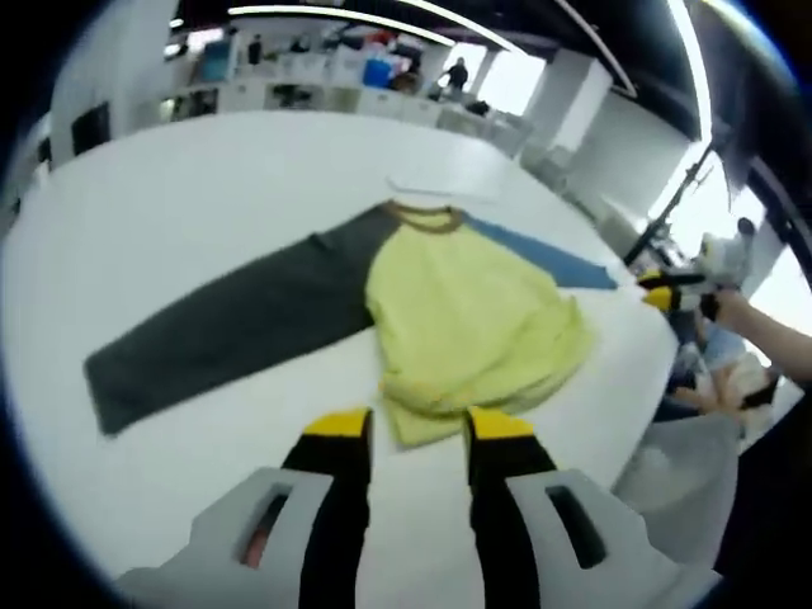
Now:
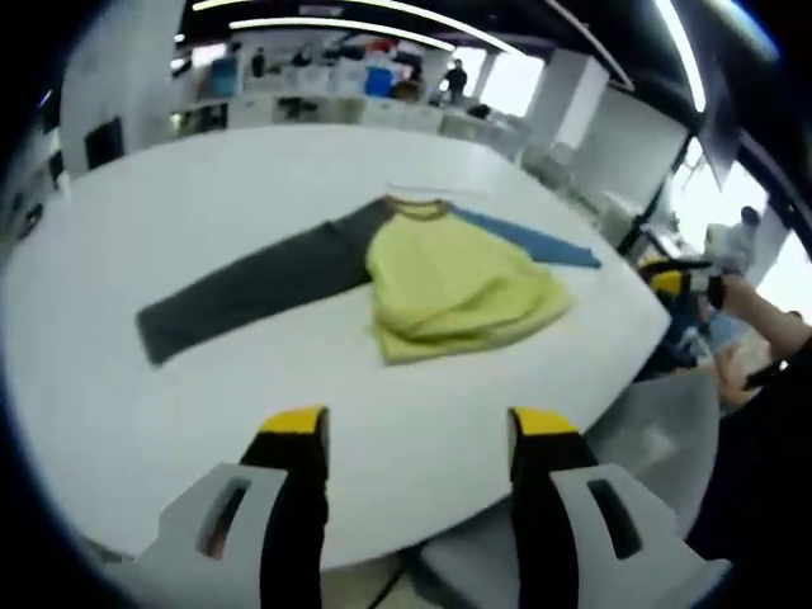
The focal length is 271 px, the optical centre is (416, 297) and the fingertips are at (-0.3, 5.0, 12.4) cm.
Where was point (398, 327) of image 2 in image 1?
[414, 405]
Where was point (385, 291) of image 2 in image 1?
[391, 341]
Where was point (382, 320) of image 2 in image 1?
[393, 395]
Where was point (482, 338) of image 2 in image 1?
[510, 403]
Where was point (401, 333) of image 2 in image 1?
[418, 410]
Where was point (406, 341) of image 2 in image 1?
[423, 418]
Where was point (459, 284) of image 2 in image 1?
[484, 329]
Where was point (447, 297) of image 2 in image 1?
[469, 349]
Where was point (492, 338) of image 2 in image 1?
[522, 401]
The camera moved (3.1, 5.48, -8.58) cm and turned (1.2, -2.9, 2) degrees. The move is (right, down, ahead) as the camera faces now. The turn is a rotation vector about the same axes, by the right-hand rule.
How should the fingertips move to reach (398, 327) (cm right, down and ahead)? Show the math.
Match in image 1: (414, 405)
Lens distortion: small
With the camera's turn undone = (414, 405) rotated by (-1.2, 2.9, -2) degrees = (432, 412)
Disparity in y = 412 - 327 = 85 px
Pixels from centre = 412 - 297 = 115 px
Depth = (focal length × move down - pixels from centre × move ahead) / disparity = (271 × 5.48 - 115 × (-8.58)) / 85 = (1485.08 - (-986.7)) / 85 = 2471.78 / 85 = 29.1 cm
Right of the camera = (x - centre x) × depth / focal length = (398 - 416) × 29.1 / 271 = -1.9 cm
Down from the camera = (y - centre y) × depth / focal length = (327 - 297) × 29.1 / 271 = 3.2 cm
From the fingertips = (right, down, depth) - fingertips = (-1.9, 3.2, 29.1) - (-0.3, 5.0, 12.4) = (-1.6, -1.8, 16.7) cm
If I closed now, would that point be between the fingertips? no
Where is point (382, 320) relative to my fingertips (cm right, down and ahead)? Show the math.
Match in image 1: (393, 395)
Lens distortion: small
With the camera's turn undone = (393, 395) rotated by (-1.2, 2.9, -2) degrees = (410, 402)
Disparity in y = 402 - 320 = 82 px
Pixels from centre = 402 - 297 = 105 px
Depth = (focal length × move down - pixels from centre × move ahead) / disparity = (271 × 5.48 - 105 × (-8.58)) / 82 = (1485.08 - (-900.9)) / 82 = 2385.98 / 82 = 29.1 cm
Right of the camera = (x - centre x) × depth / focal length = (382 - 416) × 29.1 / 271 = -3.7 cm
Down from the camera = (y - centre y) × depth / focal length = (320 - 297) × 29.1 / 271 = 2.5 cm
From the fingertips = (right, down, depth) - fingertips = (-3.7, 2.5, 29.1) - (-0.3, 5.0, 12.4) = (-3.4, -2.5, 16.7) cm
If I closed now, would that point be between the fingertips? no
